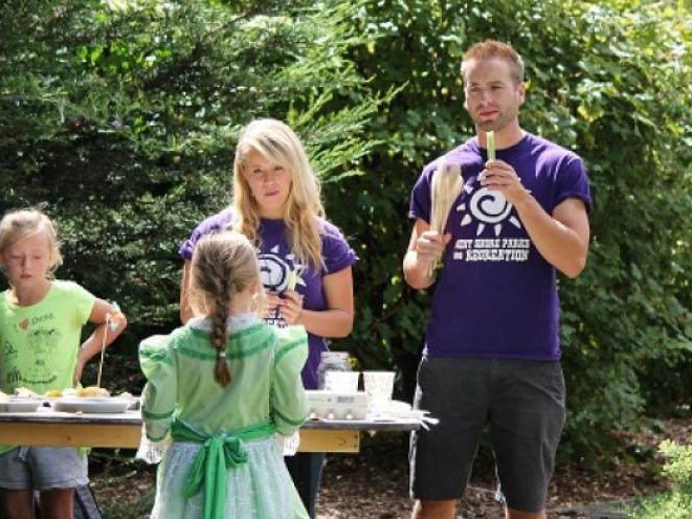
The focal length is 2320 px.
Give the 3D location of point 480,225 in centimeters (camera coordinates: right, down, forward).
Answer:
(36, -9, 630)

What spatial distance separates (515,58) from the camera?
645cm

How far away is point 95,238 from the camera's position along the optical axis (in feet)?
28.4

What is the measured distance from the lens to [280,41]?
30.0ft

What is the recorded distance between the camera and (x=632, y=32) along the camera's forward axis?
11623 millimetres

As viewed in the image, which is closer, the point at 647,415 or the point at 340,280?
the point at 340,280

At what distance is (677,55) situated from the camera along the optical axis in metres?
11.7

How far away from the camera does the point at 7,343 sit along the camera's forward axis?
6.89 meters

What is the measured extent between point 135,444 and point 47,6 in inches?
109

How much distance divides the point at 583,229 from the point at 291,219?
0.78 m

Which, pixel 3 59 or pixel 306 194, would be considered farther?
pixel 3 59

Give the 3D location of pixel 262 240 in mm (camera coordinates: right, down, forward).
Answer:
(-221, -51, 6121)

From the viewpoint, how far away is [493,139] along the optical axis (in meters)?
6.30

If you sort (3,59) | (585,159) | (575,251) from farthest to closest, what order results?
1. (585,159)
2. (3,59)
3. (575,251)

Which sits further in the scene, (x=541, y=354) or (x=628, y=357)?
(x=628, y=357)

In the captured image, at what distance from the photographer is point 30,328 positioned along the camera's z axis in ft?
22.6

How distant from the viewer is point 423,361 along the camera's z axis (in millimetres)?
6428

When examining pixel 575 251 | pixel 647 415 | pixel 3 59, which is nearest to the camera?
pixel 575 251

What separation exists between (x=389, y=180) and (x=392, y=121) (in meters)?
0.29

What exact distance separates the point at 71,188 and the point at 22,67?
735 millimetres

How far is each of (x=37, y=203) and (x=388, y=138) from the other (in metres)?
2.44

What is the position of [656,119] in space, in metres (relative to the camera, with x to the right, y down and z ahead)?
(1.53, -0.69, 11.40)

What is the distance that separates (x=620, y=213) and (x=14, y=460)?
16.8 feet
